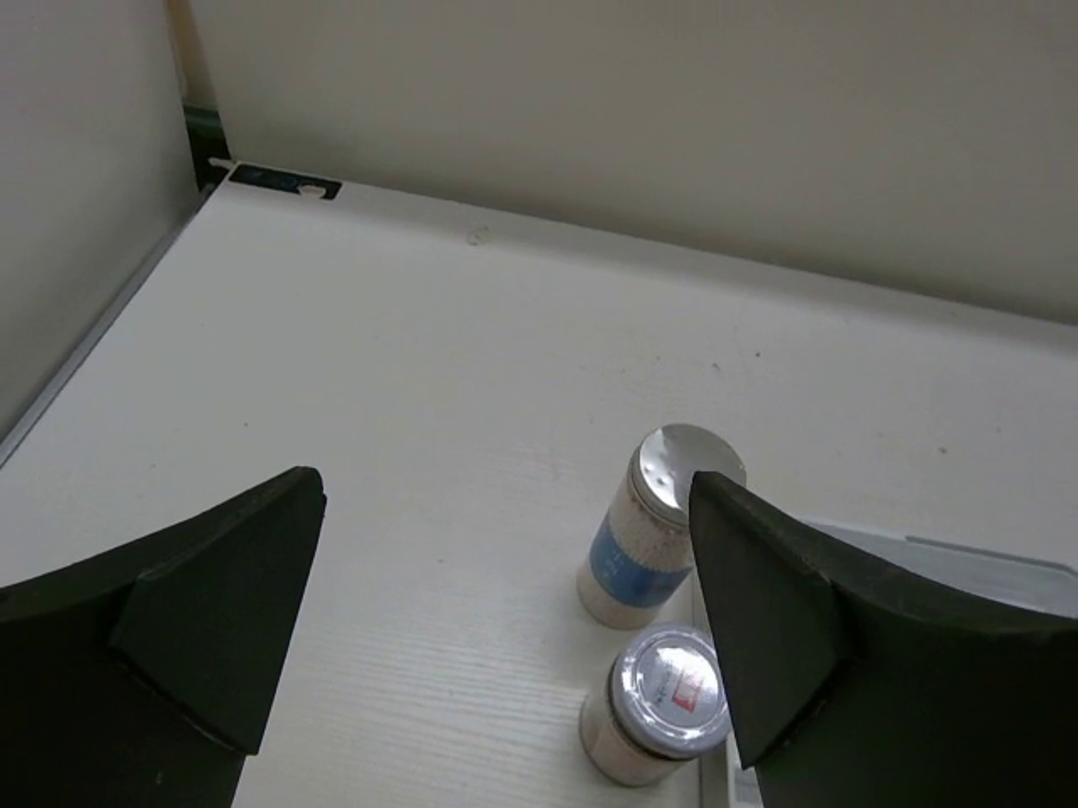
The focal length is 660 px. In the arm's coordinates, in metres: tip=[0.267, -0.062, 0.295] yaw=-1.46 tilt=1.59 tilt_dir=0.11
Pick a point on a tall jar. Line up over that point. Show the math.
Tall jar: pixel (659, 547)
Going straight down, the gripper lands at: (428, 770)
Offset right in the image: about 0.104 m
Offset up in the image: about 0.085 m
Image right, in the arm's axes = (cos(yaw), sin(yaw)) = (cos(-1.46), sin(-1.46)) = (0.111, -0.994)
Image up, in the arm's axes = (-sin(yaw), cos(yaw)) = (0.994, 0.111)
Move = offset right * image right + offset up * image up = 0.104 * (0.111, -0.994) + 0.085 * (0.994, 0.111) = (0.096, -0.094) m
Goal = tip + move = (0.267, -0.062) + (0.096, -0.094) = (0.363, -0.156) m
Distance to move = sqrt(0.096^2 + (-0.094)^2) = 0.134 m
Lined up before the move (within 0.02 m)? 0.134 >= 0.02, so no
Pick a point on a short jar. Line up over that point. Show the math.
Short jar: pixel (664, 699)
Going straight down, the gripper lands at: (428, 770)
Offset right in the image: about 0.104 m
Offset up in the image: about 0.015 m
Image right, in the arm's axes = (cos(yaw), sin(yaw)) = (cos(-1.46), sin(-1.46)) = (0.111, -0.994)
Image up, in the arm's axes = (-sin(yaw), cos(yaw)) = (0.994, 0.111)
Move = offset right * image right + offset up * image up = 0.104 * (0.111, -0.994) + 0.015 * (0.994, 0.111) = (0.026, -0.102) m
Goal = tip + move = (0.267, -0.062) + (0.026, -0.102) = (0.293, -0.164) m
Distance to move = sqrt(0.026^2 + (-0.102)^2) = 0.105 m
Lined up before the move (within 0.02 m)? 0.105 >= 0.02, so no
